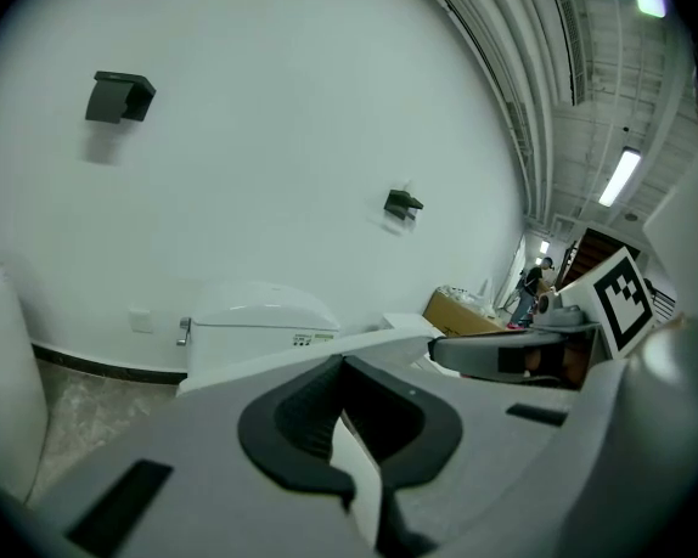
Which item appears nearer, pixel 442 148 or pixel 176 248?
pixel 176 248

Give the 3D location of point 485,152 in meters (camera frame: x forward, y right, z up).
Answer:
(1.189, 1.210, 1.085)

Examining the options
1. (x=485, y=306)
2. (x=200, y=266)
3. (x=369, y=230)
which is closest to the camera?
(x=200, y=266)

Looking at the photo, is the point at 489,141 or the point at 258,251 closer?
the point at 258,251

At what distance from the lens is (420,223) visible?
1.03 m

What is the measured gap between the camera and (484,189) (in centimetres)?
138.3

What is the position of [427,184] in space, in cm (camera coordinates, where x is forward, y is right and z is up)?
(93.6, 45.4, 54.0)

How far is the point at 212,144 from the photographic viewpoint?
0.38 meters

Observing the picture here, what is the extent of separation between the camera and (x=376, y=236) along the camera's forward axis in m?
0.88

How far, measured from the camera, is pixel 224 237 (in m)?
0.53

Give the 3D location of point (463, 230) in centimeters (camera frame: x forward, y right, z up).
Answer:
(139.7, 98.2, 40.4)

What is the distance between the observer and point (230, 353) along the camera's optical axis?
358mm

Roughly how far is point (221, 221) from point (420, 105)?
1071 mm

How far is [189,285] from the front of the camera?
51.2 cm

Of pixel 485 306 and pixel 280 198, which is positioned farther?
pixel 485 306

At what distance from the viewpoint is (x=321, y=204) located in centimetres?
66.7

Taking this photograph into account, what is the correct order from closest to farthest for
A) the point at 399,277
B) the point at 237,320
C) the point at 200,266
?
the point at 237,320 < the point at 200,266 < the point at 399,277

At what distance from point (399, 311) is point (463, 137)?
4.378 ft

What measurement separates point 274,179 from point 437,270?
1.29 metres

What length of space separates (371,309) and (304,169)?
82.8 cm

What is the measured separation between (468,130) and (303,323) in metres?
1.62

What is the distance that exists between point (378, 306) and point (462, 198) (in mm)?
1043

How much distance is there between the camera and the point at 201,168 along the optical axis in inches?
15.69
